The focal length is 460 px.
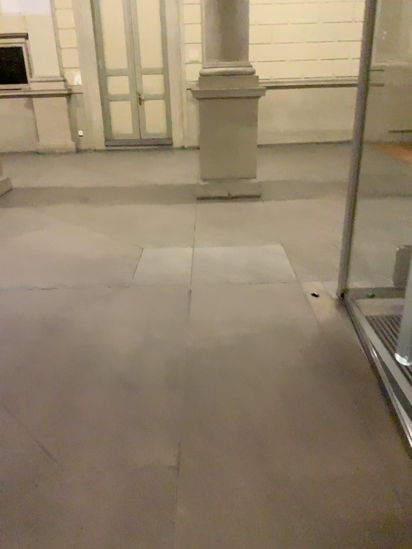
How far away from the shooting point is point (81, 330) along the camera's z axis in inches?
116

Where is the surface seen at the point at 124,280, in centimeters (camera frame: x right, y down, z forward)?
(-64, 10, 365)

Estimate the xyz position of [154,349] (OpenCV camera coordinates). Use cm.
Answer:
(-30, 49, 273)

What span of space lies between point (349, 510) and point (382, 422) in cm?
53

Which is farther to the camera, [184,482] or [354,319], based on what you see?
[354,319]

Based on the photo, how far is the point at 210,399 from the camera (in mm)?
2279

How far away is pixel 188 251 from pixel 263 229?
0.94 metres

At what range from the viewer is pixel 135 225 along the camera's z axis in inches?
195

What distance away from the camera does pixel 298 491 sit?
1757 mm

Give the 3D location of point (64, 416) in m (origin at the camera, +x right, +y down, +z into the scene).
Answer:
(-0.67, 0.70, 2.17)

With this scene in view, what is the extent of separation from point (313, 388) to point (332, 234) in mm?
2561

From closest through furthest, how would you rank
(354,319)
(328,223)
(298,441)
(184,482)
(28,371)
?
(184,482) < (298,441) < (28,371) < (354,319) < (328,223)

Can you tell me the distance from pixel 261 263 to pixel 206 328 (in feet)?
3.66

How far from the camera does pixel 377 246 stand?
4203 millimetres

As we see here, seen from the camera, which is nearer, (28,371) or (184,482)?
(184,482)

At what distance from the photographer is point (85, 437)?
2039 mm

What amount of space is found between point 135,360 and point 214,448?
83cm

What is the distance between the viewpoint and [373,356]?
101 inches

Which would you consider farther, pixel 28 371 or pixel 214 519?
pixel 28 371

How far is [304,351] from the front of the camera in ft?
8.66

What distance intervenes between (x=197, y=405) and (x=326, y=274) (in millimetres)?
1847

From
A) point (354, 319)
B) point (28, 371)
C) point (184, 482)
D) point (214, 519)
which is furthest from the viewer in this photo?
point (354, 319)

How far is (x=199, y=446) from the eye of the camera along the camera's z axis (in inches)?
78.0
